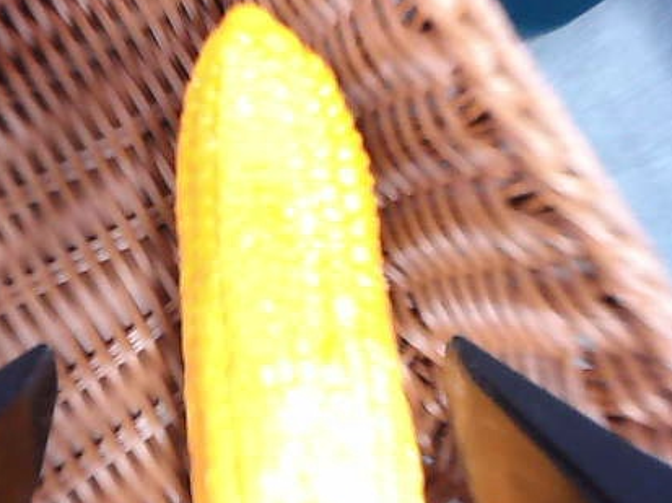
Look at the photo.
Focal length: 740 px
Which horizontal direction does the brown wicker basket at x=485, y=152 take toward the orange-yellow corn at x=293, y=331 in this image, right or left?
Left.
As seen in this image, should the gripper go up or down to move toward the brown wicker basket at x=485, y=152?
Up.
Determine whether the orange-yellow corn at x=293, y=331 is down or up from the brown wicker basket at x=485, y=152 in the image.
Down.
